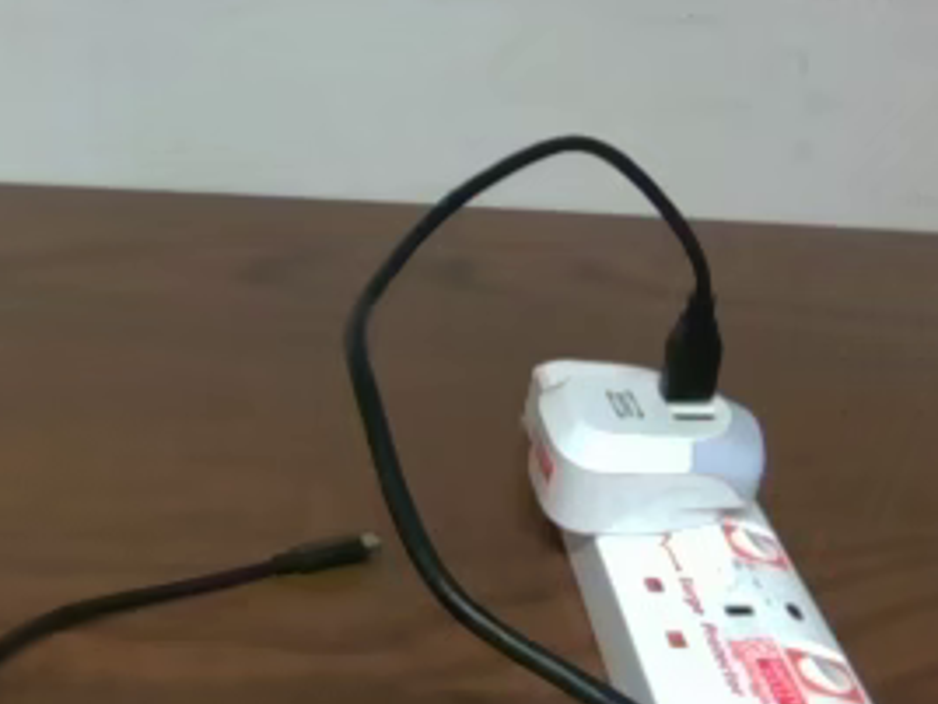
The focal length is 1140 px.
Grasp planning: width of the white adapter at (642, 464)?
Roughly 6.9cm

